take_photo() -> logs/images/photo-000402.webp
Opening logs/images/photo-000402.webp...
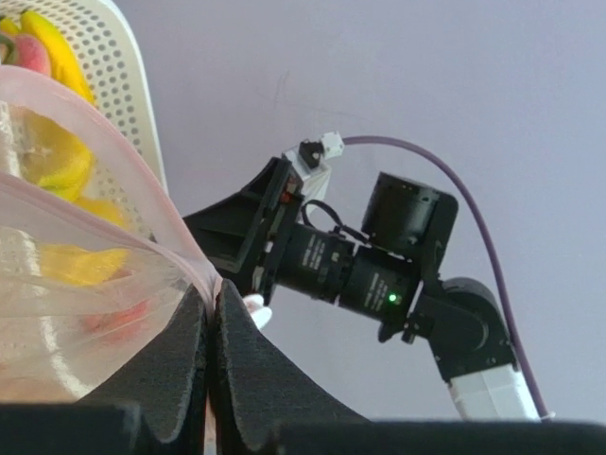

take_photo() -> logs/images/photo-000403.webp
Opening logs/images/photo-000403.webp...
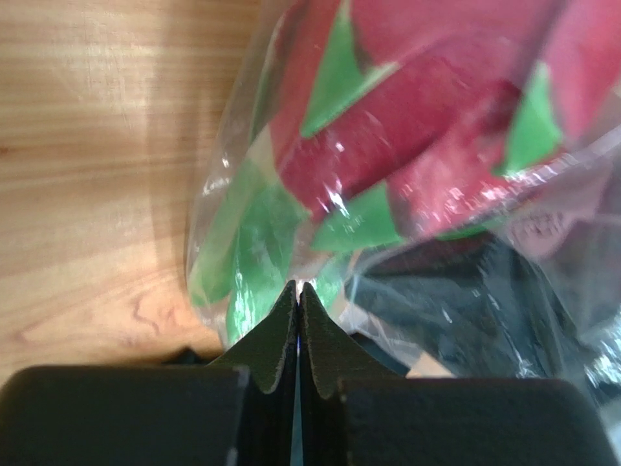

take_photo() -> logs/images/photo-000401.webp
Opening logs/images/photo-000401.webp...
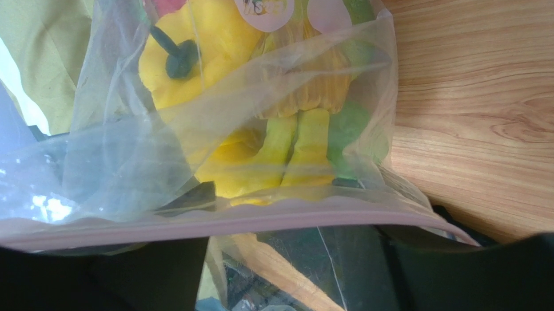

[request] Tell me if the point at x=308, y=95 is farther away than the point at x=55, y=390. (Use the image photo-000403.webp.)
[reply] Yes.
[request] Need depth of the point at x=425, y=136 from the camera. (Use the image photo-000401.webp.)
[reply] 0.204 m.
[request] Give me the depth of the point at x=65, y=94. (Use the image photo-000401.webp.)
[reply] 0.361 m.
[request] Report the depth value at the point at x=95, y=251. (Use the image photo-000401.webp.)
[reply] 0.061 m.
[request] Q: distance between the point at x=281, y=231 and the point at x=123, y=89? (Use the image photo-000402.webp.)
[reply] 0.255 m.
